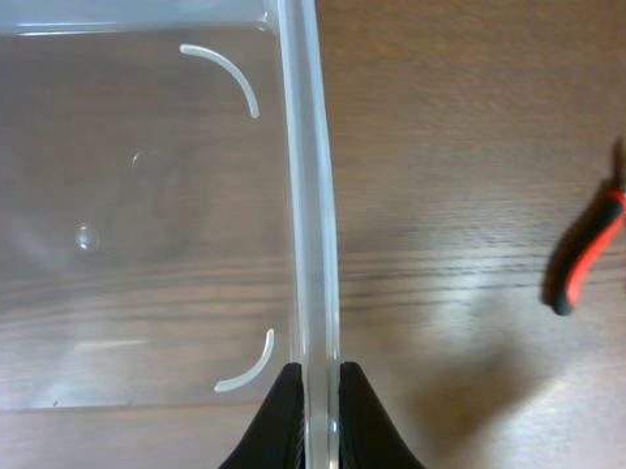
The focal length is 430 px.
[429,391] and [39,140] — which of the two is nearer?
[39,140]

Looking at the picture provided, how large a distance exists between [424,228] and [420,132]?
5.5 cm

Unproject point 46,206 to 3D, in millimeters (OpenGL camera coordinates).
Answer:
(-131, 14, -211)

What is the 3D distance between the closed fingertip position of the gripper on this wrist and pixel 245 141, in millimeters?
148

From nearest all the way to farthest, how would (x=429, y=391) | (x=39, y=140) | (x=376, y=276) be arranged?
1. (x=39, y=140)
2. (x=376, y=276)
3. (x=429, y=391)

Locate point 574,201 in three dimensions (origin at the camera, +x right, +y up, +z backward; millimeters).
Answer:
(159, 20, -251)

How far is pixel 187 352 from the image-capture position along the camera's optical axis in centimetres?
24.7

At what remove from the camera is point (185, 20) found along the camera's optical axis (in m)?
0.194

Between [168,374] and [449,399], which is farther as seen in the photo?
[449,399]

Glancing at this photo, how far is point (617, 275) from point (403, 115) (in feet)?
0.612

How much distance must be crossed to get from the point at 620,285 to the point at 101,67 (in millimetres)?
333

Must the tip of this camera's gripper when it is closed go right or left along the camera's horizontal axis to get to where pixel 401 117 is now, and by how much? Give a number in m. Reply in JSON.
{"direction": "right", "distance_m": 0.044}

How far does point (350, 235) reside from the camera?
23.7 centimetres

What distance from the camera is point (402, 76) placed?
0.214 metres

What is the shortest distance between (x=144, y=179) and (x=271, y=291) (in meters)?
0.090

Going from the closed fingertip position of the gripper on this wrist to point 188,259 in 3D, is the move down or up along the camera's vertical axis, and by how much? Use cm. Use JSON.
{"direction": "up", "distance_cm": 2.0}

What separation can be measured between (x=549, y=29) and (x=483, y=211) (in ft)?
0.333

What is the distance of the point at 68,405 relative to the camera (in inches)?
9.73

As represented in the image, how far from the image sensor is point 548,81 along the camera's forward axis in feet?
0.739

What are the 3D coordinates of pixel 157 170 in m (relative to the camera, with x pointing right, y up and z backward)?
(-0.077, 0.032, -0.213)

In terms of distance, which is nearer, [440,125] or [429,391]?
[440,125]

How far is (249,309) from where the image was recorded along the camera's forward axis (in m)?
0.243

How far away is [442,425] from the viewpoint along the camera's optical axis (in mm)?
294

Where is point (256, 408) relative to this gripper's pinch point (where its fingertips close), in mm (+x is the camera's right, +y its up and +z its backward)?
(-37, -75, -171)

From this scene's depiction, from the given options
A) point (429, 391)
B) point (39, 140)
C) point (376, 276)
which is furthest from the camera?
point (429, 391)

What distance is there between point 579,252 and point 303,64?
0.649ft

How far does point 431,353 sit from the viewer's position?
0.272m
